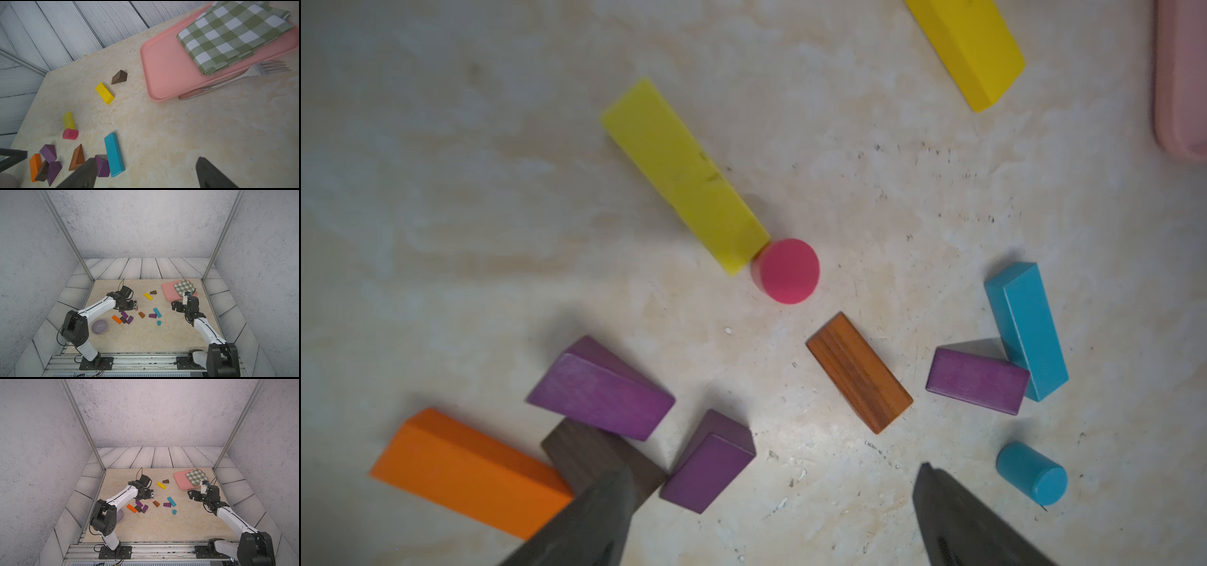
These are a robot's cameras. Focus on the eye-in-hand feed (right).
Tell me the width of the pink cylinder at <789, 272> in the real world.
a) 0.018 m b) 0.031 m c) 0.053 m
b
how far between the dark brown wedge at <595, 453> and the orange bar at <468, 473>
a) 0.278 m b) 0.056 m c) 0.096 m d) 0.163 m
b
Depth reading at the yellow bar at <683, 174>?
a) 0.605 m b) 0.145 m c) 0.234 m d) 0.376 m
b
